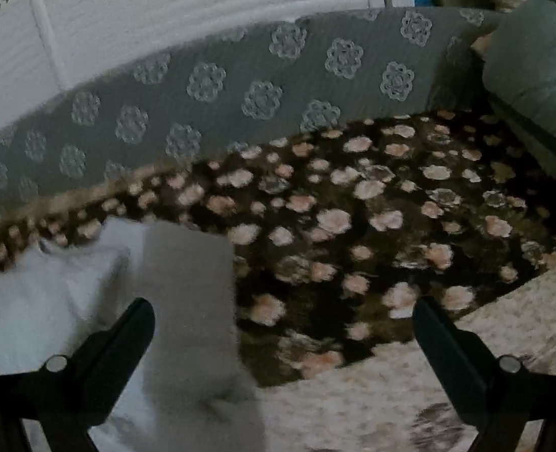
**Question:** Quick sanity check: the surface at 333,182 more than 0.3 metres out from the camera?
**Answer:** Yes

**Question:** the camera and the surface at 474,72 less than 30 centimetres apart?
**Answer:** No

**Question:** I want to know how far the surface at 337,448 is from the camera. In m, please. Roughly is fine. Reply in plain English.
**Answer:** From where the picture was taken, the surface at 337,448 is about 0.21 metres away.

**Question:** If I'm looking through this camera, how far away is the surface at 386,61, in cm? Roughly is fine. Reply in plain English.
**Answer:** In camera coordinates, the surface at 386,61 has a depth of 53 centimetres.

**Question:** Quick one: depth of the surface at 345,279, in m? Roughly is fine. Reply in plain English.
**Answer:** The distance between the lens and the surface at 345,279 is 0.34 metres.

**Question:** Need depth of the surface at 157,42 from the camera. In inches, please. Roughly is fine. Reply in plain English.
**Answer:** The distance from the camera to the surface at 157,42 is 28 inches.

